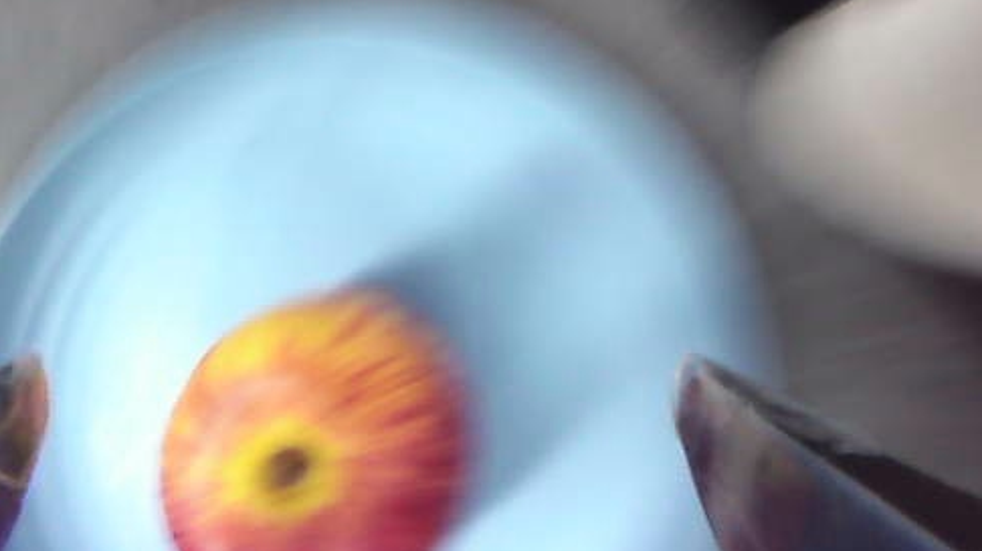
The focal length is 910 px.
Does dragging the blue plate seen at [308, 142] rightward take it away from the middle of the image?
no
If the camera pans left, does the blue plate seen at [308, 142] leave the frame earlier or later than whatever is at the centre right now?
later
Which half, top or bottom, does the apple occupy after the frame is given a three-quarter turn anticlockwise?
top
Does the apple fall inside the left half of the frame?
yes
